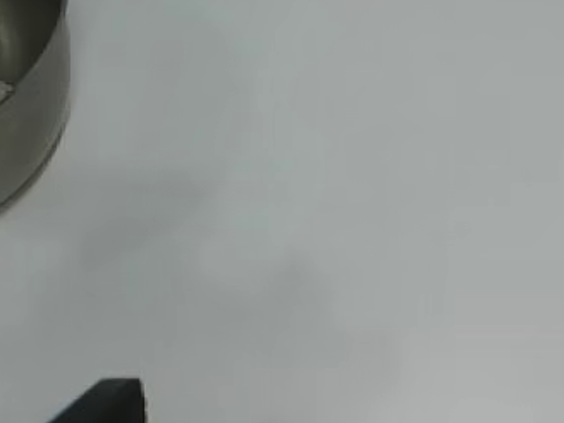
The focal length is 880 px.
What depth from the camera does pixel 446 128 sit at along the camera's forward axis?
0.40 metres

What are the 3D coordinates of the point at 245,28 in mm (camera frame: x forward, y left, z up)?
(462, 19, 95)

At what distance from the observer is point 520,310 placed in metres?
0.33

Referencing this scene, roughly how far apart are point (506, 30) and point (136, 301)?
9.32 inches

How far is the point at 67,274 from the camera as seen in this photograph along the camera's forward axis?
358 mm

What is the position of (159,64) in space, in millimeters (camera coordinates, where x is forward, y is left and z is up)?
(445, 61, 73)

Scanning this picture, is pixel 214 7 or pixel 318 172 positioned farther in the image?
pixel 214 7

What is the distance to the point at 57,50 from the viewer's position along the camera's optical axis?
36.0 cm

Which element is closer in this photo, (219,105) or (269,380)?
(269,380)

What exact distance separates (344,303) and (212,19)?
7.76 inches

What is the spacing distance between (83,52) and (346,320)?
0.21 metres

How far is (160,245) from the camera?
36.5cm

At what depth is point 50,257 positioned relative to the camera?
1.198 feet

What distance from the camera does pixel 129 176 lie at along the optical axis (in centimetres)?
39.3

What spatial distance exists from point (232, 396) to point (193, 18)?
0.23 metres

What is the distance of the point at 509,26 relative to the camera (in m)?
0.45

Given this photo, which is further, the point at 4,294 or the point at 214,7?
the point at 214,7

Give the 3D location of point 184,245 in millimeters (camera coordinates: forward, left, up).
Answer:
(364, 39, -14)

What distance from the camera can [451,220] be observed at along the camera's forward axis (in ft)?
1.19

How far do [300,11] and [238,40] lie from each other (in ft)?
0.13

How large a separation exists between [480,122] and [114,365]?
0.642ft
